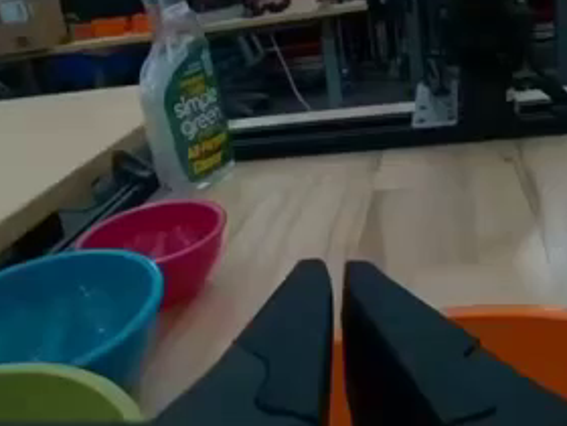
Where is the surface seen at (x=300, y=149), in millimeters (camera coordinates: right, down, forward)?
(20, -77, 782)

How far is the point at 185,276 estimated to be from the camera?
19.66 inches

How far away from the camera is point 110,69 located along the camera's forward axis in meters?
3.515

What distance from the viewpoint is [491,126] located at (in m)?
0.714

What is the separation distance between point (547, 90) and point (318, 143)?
0.264 metres

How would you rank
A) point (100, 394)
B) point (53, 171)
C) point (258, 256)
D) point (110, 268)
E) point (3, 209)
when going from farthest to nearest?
point (53, 171)
point (3, 209)
point (258, 256)
point (110, 268)
point (100, 394)

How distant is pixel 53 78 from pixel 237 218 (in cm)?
325.2

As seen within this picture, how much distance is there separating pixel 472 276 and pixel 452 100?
36.4cm

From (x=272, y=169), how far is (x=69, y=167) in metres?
0.230

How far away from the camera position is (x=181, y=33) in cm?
69.0

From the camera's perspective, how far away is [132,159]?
776 millimetres

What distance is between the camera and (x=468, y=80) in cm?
69.5

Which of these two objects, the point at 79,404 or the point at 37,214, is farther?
the point at 37,214

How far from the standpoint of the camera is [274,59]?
4105 millimetres

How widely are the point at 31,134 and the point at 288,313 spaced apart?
927mm

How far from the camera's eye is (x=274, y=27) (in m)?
2.951

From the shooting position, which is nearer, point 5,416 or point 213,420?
point 213,420

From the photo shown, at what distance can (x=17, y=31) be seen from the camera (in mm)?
3167

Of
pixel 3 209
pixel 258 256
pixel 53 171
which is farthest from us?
pixel 53 171

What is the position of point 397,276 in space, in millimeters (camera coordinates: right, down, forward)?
(84, 46, 485)

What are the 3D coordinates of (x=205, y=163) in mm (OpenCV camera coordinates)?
(-87, -56, 732)

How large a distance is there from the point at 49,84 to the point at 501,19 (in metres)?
3.342

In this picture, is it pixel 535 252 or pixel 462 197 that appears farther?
pixel 462 197
